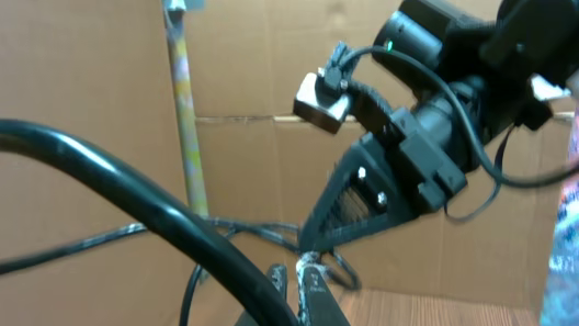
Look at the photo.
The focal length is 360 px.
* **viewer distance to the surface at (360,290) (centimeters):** 90.5
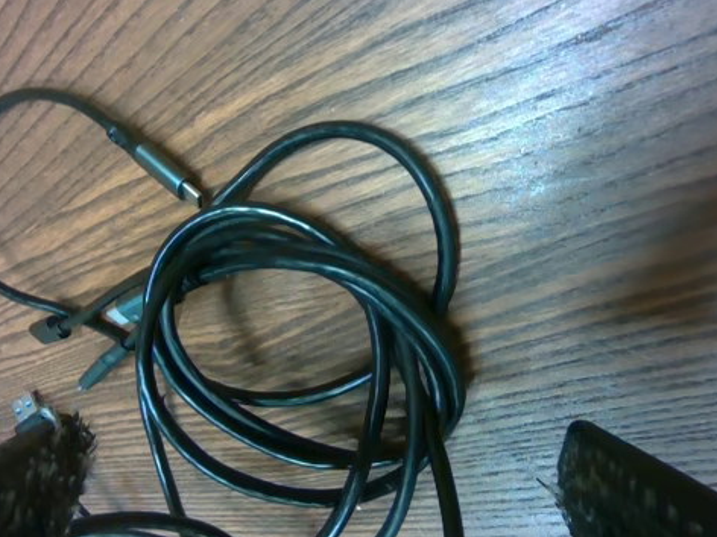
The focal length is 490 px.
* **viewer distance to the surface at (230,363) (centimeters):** 17.9
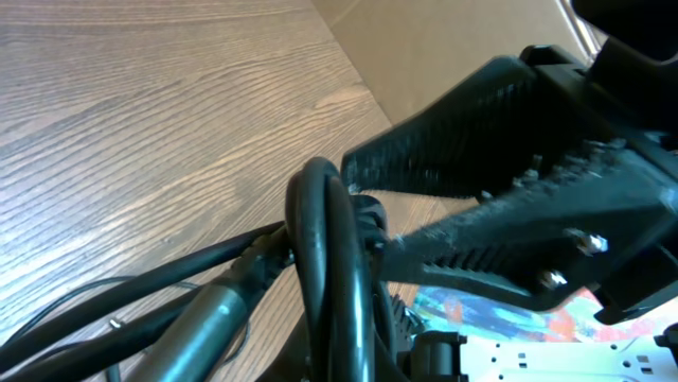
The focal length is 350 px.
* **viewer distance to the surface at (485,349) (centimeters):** 39.3
